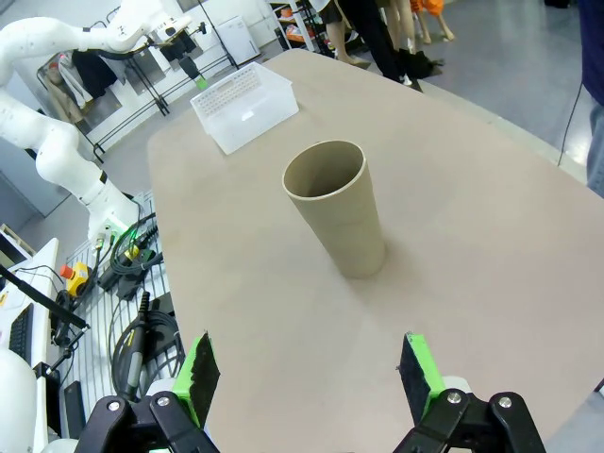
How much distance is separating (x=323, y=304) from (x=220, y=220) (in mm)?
265

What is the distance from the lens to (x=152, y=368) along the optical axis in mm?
622

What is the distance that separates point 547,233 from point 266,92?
0.722 metres

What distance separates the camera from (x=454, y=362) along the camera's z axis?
31.9 centimetres

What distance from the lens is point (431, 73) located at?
7.091 feet

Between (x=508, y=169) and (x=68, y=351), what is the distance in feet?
3.209

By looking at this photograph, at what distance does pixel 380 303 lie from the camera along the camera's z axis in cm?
39.2

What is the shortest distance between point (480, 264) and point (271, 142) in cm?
47.6

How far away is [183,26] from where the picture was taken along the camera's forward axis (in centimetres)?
73.6

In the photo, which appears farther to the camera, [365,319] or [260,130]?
[260,130]

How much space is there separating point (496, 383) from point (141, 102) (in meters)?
4.204

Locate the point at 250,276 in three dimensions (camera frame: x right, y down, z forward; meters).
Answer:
(-0.079, 0.057, 0.486)

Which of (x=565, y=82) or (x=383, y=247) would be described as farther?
(x=565, y=82)

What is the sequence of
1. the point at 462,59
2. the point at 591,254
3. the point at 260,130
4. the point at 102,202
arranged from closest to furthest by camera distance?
the point at 591,254
the point at 260,130
the point at 102,202
the point at 462,59

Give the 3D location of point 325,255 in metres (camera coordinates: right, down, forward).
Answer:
(0.026, 0.025, 0.461)

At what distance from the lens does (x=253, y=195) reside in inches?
23.38

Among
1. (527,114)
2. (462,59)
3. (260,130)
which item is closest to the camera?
(260,130)

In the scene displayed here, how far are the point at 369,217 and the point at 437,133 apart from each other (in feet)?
0.922

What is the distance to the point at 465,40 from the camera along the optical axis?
91.72 inches

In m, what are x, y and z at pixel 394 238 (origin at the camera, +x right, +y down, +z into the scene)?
(0.116, 0.002, 0.439)

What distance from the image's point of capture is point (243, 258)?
1.680 ft

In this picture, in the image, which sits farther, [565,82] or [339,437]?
[565,82]

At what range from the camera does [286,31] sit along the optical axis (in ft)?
9.817
